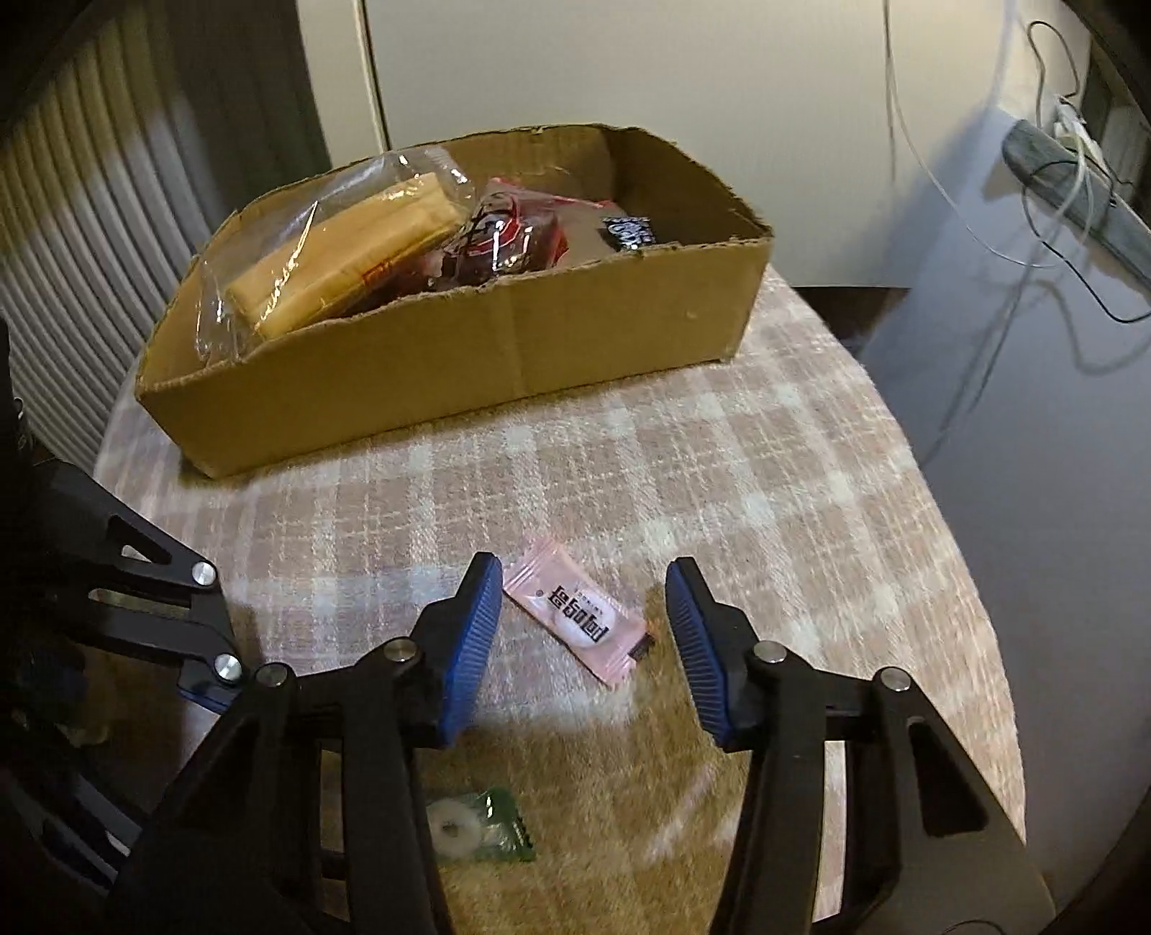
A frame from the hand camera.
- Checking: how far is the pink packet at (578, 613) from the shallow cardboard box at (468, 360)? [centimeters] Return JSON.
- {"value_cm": 8.8}
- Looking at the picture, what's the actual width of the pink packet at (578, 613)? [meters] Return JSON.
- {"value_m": 0.020}
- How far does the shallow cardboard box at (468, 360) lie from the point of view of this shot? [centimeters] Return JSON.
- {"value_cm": 14.2}
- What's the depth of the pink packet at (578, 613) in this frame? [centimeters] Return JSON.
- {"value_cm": 12.5}
